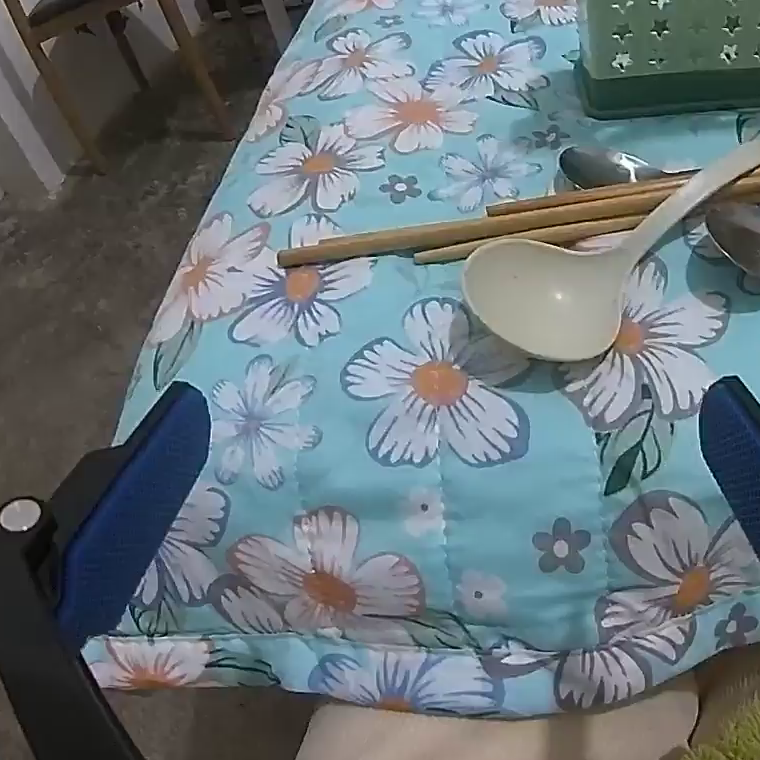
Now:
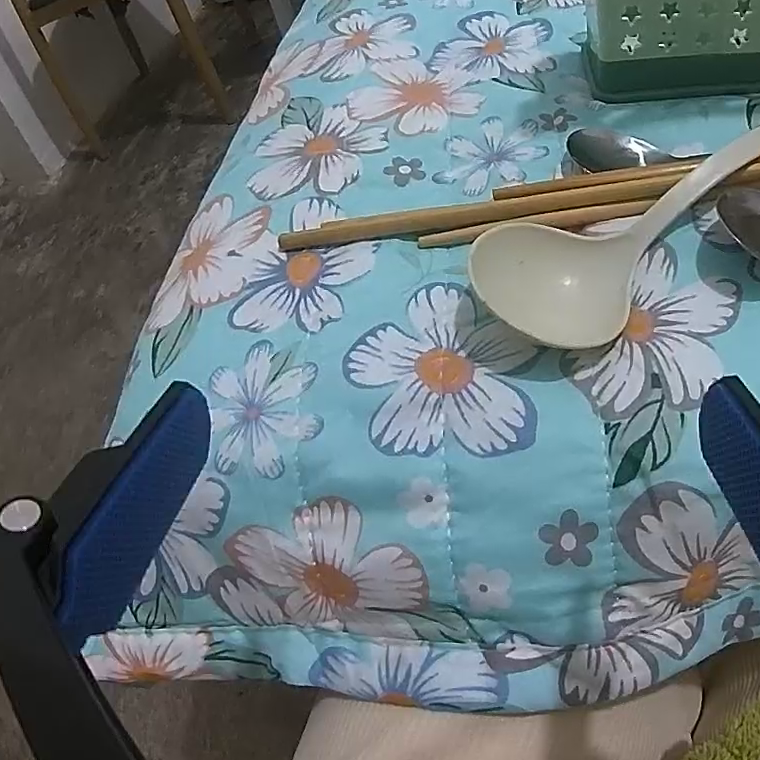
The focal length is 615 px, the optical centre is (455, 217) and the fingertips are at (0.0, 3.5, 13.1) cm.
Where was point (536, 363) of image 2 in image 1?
[529, 376]
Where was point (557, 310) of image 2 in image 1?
[549, 323]
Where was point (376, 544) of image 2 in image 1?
[374, 552]
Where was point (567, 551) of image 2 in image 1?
[560, 558]
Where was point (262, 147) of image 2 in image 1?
[261, 165]
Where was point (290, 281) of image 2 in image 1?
[289, 296]
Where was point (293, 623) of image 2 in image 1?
[293, 630]
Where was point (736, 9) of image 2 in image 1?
[726, 25]
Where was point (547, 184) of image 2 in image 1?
[540, 200]
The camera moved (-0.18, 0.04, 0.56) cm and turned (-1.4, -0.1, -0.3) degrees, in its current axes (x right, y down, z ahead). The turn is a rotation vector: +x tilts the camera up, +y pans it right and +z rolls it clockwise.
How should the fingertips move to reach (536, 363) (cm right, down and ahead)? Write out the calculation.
Match in image 1: (529, 376)
Lens distortion: small
Without the rotation = (529, 376) rotated by (1.4, 0.1, 0.3) degrees = (529, 360)
Disparity in x = 529 - 536 = -7 px, too small to triangulate
Depth by eye ~ 19.8 cm
Right of the camera = (x - centre x) * depth / focal length = (536 - 455) * 19.8 / 615 = 2.6 cm
Down from the camera = (y - centre y) * depth / focal length = (363 - 217) * 19.8 / 615 = 4.7 cm
From the fingertips = (right, down, depth) - fingertips = (2.6, 4.7, 19.8) - (0.0, 3.5, 13.1) = (2.6, 1.2, 6.7) cm
Would the fingertips close on that exact spot? no
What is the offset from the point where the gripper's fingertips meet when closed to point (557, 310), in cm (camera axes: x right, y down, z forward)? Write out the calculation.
Match in image 1: (549, 323)
Lens distortion: small
Without the rotation = (549, 323) rotated by (1.4, 0.1, 0.3) degrees = (549, 308)
Disparity in x = 549 - 557 = -8 px, too small to triangulate
Depth by eye ~ 20.3 cm
Right of the camera = (x - centre x) * depth / focal length = (557 - 455) * 20.3 / 615 = 3.4 cm
Down from the camera = (y - centre y) * depth / focal length = (310 - 217) * 20.3 / 615 = 3.1 cm
From the fingertips = (right, down, depth) - fingertips = (3.4, 3.1, 20.3) - (0.0, 3.5, 13.1) = (3.4, -0.4, 7.2) cm
Would the fingertips close on that exact spot? no
